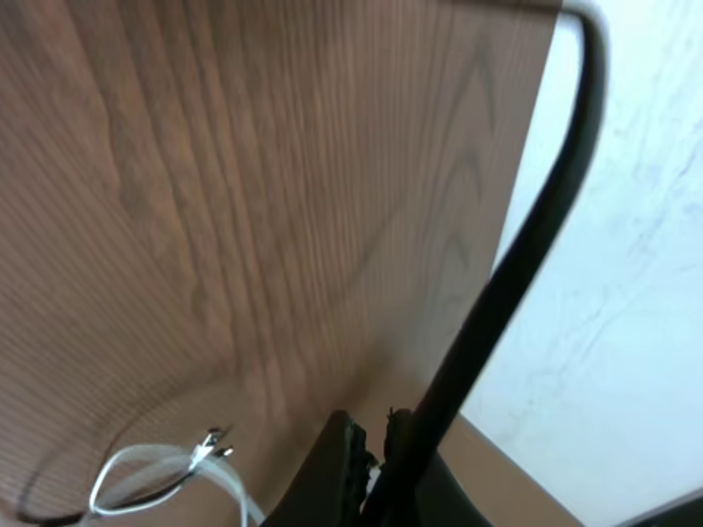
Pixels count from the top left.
| the spot at (444, 220) distance from the spot at (24, 486) (cm) | 35.7 |
| the spot at (91, 73) z distance from camera (cm) | 16.8 |
| camera depth of the spot at (229, 385) (cm) | 35.1 |
| front-most of the spot at (444, 220), the spot at (24, 486) | spot at (24, 486) |
